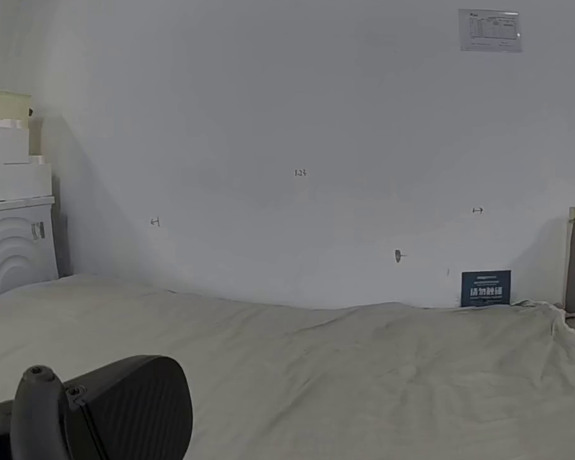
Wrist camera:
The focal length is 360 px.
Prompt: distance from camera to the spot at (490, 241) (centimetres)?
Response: 106.1 centimetres.

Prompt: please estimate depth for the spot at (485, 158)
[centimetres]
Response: The camera is 102.3 centimetres from the spot at (485, 158).

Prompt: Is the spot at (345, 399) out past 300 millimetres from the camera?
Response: yes

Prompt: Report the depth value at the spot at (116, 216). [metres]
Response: I'd estimate 1.546 metres.

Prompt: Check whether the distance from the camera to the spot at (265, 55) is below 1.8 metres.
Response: yes

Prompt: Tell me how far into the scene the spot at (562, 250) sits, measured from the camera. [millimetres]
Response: Roughly 977 millimetres from the viewpoint.

